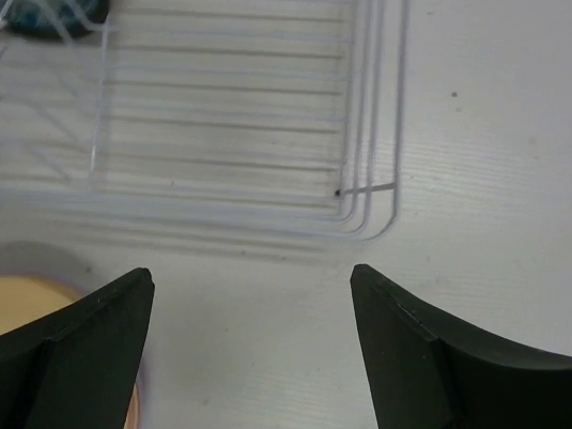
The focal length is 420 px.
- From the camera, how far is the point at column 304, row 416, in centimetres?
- ~33 centimetres
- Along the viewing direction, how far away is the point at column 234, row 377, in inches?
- ~13 inches
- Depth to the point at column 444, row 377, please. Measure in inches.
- ~3 inches
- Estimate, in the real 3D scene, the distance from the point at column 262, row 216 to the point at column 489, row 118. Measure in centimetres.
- ~19 centimetres
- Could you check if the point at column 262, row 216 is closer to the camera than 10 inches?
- nope
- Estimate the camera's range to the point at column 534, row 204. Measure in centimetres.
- ~33 centimetres
